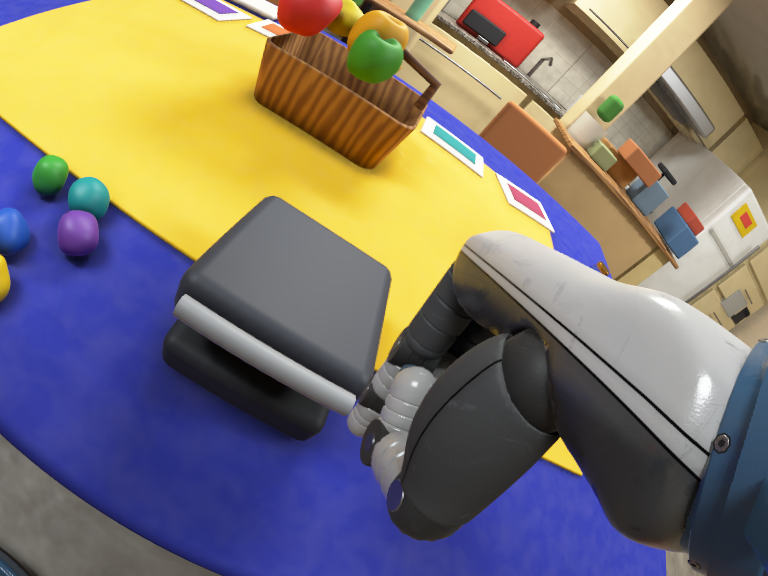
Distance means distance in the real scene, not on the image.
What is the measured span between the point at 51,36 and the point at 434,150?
113.4 cm

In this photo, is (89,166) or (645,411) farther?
(89,166)

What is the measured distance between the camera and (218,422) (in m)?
0.383

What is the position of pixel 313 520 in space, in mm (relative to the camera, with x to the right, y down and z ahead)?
(-80, 262, 373)

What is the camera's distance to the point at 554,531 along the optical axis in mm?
539

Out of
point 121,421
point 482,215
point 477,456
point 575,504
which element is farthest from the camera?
point 482,215

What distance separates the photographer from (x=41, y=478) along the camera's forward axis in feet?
2.087

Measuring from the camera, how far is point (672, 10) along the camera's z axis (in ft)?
5.676

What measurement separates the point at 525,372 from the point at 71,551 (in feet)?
3.833

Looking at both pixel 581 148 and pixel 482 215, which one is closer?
pixel 482 215

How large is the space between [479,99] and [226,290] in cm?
357.6

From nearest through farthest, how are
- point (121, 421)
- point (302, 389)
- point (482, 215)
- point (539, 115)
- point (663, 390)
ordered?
point (663, 390) → point (302, 389) → point (121, 421) → point (482, 215) → point (539, 115)

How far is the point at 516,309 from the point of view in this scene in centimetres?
11.1

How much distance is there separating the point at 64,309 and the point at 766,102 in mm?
5599

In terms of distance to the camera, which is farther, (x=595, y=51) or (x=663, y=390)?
(x=595, y=51)

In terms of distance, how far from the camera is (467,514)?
0.109 m

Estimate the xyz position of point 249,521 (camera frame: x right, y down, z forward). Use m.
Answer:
(-0.142, 0.247, 0.336)

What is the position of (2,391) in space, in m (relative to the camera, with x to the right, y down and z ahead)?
(-0.397, 0.108, 0.247)

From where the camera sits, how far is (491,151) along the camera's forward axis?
151.7cm

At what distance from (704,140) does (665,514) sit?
4.963m

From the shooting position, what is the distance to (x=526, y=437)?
9.4 cm

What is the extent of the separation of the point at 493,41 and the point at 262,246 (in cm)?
361.7

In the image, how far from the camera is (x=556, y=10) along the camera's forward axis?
124.16 inches
